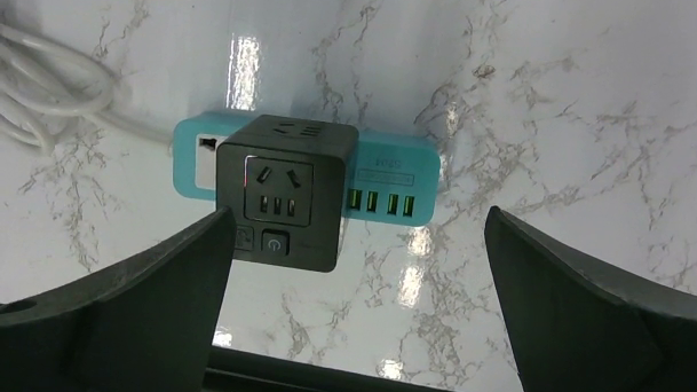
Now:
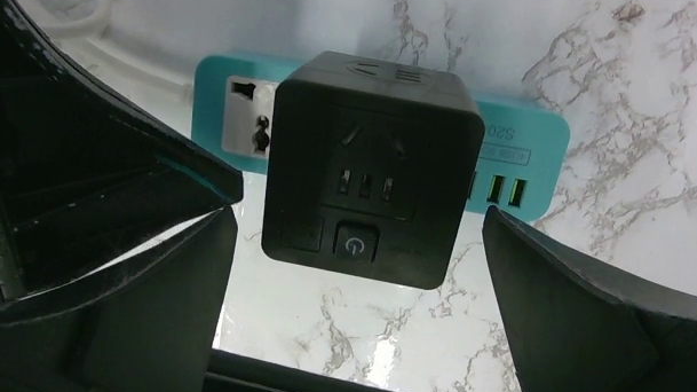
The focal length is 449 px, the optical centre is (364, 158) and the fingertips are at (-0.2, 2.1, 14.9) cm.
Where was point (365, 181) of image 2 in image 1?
[277, 203]
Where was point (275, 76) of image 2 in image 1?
[229, 132]
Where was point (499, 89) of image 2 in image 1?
[398, 130]
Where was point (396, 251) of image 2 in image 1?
[301, 247]
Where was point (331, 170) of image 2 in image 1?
[255, 197]
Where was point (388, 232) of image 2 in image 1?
[295, 234]
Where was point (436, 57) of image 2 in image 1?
[350, 110]
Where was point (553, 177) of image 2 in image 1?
[432, 193]
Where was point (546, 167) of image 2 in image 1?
[426, 187]
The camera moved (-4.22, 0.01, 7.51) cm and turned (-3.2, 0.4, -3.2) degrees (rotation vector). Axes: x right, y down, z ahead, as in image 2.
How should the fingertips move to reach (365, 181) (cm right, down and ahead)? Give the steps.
Match in image 1: (277, 203)
Lens distortion: small
Corrected for the turn = (277, 203) rotated by (3.2, -0.4, 3.2) degrees = (272, 173)
Parallax in x = 272 − 365 = -93 px
Pixels from centre = 272 − 364 = -92 px
Depth = (focal length × move right − pixels from centre × move ahead) ÷ parallax = (449 × (-4.22) − (-92) × 7.51) ÷ (-93) = (-1894.78 − (-690.92)) ÷ (-93) = -1203.86 ÷ (-93) = 12.9 cm
Right of the camera = (x − centre x) × depth ÷ focal length = (365 − 364) × 12.9 ÷ 449 = 0.0 cm
Down from the camera = (y − centre y) × depth ÷ focal length = (181 − 158) × 12.9 ÷ 449 = 0.7 cm
From the fingertips = (right, down, depth) − fingertips = (0.0, 0.7, 12.9) − (-0.2, 2.1, 14.9) = (0.2, -1.4, -2.0) cm
Between the fingers? no
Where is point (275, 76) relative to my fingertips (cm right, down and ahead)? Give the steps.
Match in image 1: (229, 132)
Lens distortion: small
Corrected for the turn = (229, 132) rotated by (3.2, -0.4, 3.2) degrees = (227, 99)
Parallax in x = 227 − 275 = -48 px
Pixels from centre = 227 − 364 = -137 px
Depth = (focal length × move right − pixels from centre × move ahead) ÷ parallax = (449 × (-4.22) − (-137) × 7.51) ÷ (-48) = (-1894.78 − (-1028.87)) ÷ (-48) = -865.91 ÷ (-48) = 18.0 cm
Right of the camera = (x − centre x) × depth ÷ focal length = (275 − 364) × 18.0 ÷ 449 = -3.6 cm
Down from the camera = (y − centre y) × depth ÷ focal length = (76 − 158) × 18.0 ÷ 449 = -3.3 cm
From the fingertips = (right, down, depth) − fingertips = (-3.6, -3.3, 18.0) − (-0.2, 2.1, 14.9) = (-3.4, -5.4, 3.1) cm
Between the fingers? no
